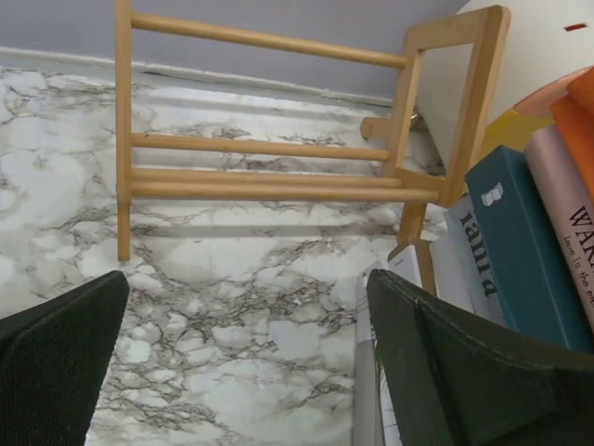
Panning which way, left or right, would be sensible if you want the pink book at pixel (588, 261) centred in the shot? right
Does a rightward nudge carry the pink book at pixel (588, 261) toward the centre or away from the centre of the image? away from the centre
